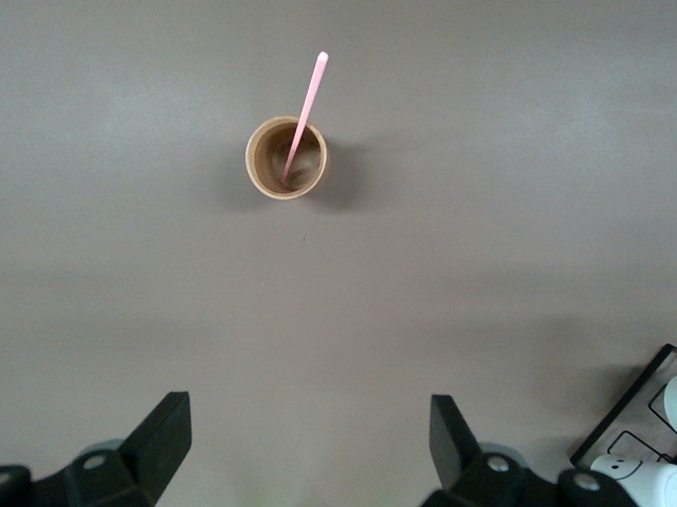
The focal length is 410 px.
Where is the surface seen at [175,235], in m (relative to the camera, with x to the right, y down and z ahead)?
(-0.224, -0.027, 0.550)

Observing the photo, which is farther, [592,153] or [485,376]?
[485,376]

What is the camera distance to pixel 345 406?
599 mm

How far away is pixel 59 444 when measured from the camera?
616 millimetres

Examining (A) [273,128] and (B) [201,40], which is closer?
(A) [273,128]

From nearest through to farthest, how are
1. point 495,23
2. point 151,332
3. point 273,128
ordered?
point 273,128
point 495,23
point 151,332

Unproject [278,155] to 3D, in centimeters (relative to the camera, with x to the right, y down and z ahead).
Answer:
(-7.8, -12.5, 51.3)

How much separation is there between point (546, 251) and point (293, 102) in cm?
38.7

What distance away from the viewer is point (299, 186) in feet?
1.71

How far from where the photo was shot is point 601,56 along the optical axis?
500 millimetres

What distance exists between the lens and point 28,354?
586mm

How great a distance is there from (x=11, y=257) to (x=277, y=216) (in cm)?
37.4

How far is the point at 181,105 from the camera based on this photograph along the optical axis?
0.52 metres

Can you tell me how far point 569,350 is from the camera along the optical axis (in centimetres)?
57.8

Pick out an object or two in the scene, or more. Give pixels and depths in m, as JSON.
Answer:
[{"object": "chopstick", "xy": [307, 105], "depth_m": 0.368}]

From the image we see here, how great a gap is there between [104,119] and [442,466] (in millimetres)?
569

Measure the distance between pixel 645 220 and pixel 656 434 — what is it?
31.9 cm

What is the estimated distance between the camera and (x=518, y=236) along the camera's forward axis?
54.6 cm
